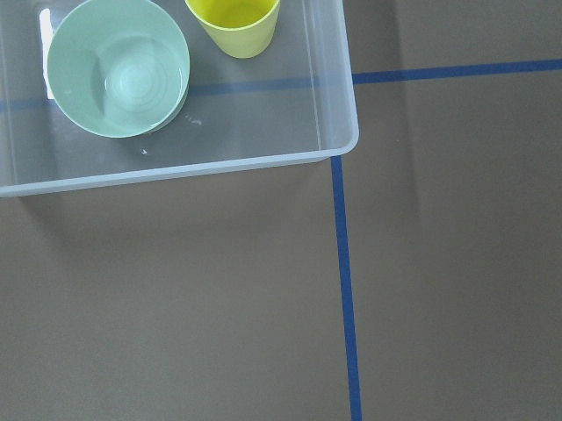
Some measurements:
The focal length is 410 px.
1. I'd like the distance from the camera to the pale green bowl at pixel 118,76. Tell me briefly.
Its depth is about 38.6 centimeters.
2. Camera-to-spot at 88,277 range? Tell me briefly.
Close to 38.6 centimeters.
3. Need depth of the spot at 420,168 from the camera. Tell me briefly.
About 38.7 centimeters.
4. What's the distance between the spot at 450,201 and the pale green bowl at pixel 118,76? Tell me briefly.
About 33.5 centimeters, straight-line.
